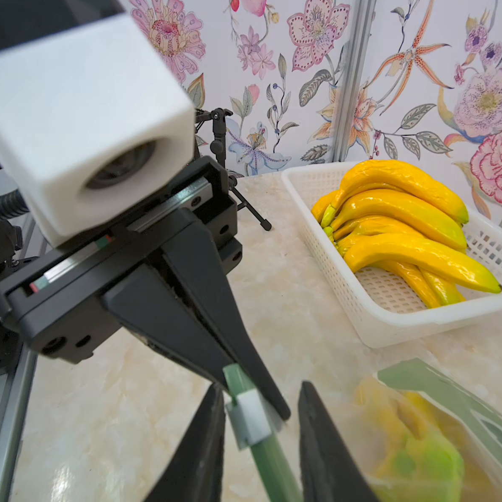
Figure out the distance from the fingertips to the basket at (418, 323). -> About 23.6 cm.
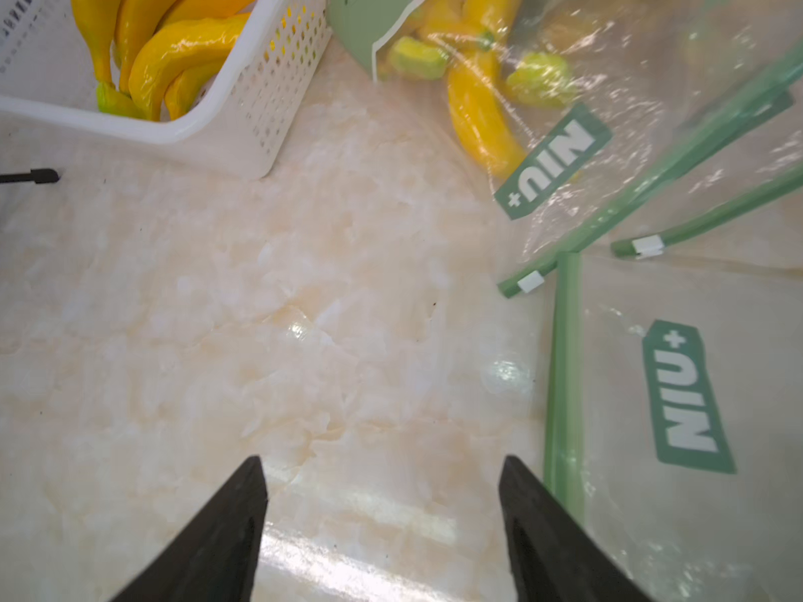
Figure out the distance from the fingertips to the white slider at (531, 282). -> About 17.6 cm.
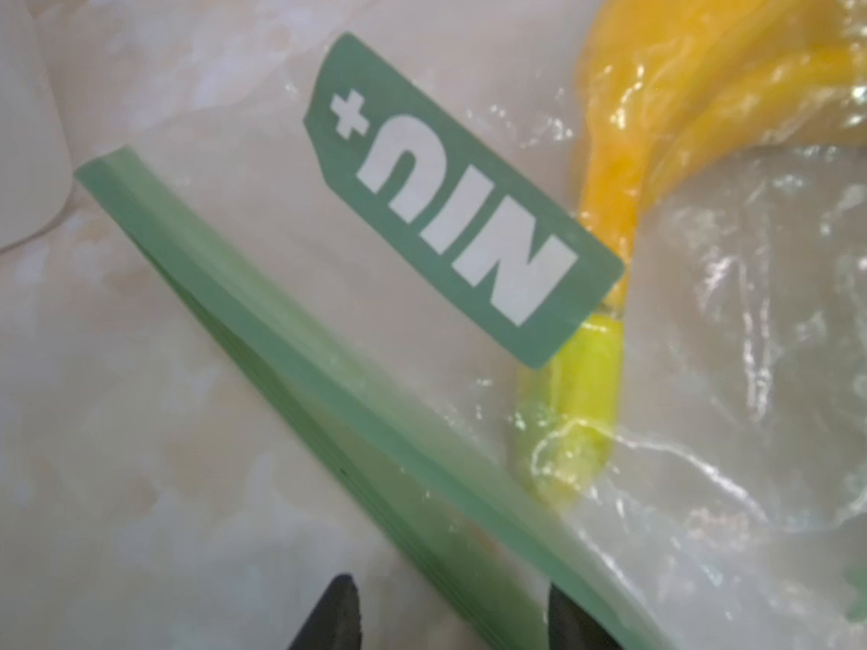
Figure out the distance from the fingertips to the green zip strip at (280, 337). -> About 6.9 cm.
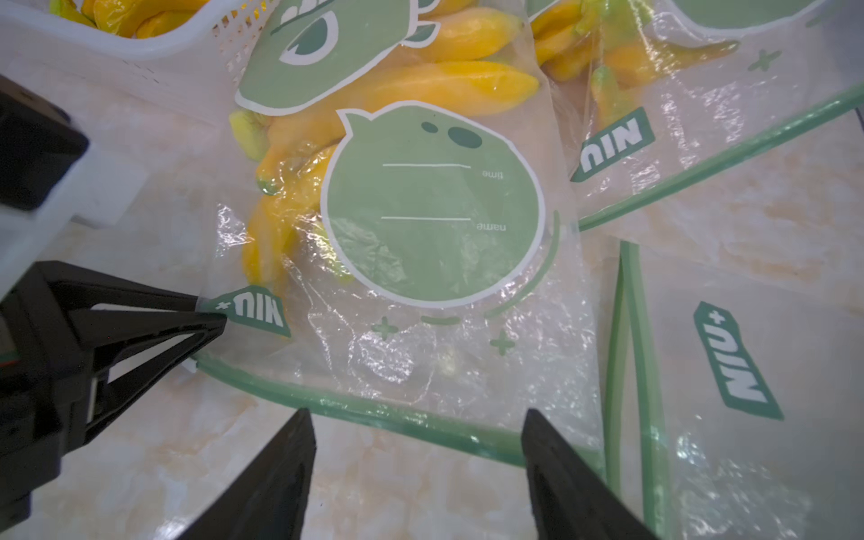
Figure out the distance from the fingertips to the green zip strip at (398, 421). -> About 11.2 cm.
